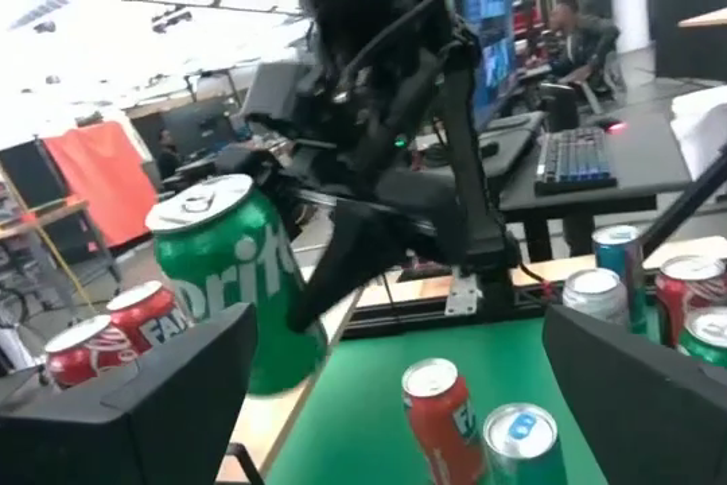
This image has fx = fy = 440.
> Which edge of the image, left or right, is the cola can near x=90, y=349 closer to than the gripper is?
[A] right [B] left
[B] left
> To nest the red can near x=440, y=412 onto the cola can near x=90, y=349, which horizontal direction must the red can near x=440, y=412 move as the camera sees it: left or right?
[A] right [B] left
[B] left
